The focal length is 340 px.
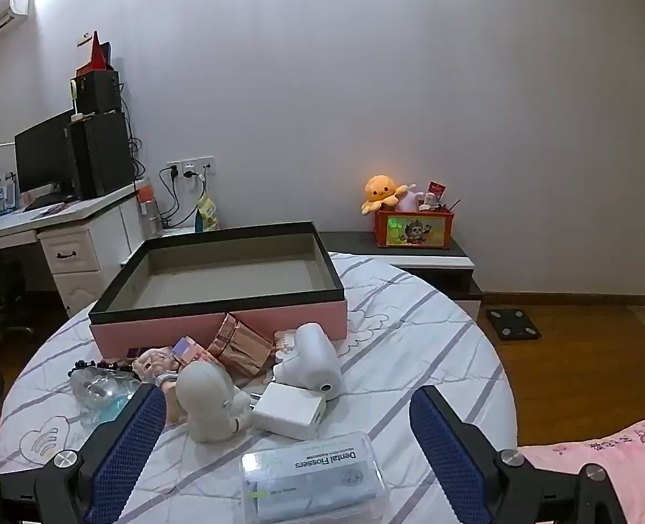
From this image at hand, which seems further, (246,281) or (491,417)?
(246,281)

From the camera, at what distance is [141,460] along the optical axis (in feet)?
0.248

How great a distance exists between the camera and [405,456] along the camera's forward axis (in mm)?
217

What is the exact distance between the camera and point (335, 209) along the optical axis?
62.32 inches

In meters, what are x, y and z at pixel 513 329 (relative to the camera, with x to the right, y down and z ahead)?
(0.975, 0.308, 1.501)

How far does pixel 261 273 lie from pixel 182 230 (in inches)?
48.02

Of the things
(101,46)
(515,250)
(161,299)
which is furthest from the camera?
(515,250)

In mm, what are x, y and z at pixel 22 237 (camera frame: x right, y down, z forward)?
(-1293, -155, 1057)

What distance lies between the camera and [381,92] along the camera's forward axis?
136.6cm

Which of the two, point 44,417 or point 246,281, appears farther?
point 246,281

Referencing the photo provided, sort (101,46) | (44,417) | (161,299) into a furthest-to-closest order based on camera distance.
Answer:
(101,46) > (161,299) > (44,417)

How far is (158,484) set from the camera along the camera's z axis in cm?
18.7

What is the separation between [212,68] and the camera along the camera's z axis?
1321 mm

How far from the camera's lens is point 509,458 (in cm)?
6.6

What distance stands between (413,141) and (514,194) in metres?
0.589

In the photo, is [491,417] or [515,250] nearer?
[491,417]

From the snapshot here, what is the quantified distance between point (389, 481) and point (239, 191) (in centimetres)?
150.9

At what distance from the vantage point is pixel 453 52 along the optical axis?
1266 millimetres

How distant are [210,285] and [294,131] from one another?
115.6cm

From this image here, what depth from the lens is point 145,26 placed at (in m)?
1.205

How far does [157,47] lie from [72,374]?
161.4 cm

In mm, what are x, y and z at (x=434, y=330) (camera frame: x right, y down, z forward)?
(128, 74, 365)

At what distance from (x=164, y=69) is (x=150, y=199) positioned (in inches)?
25.62
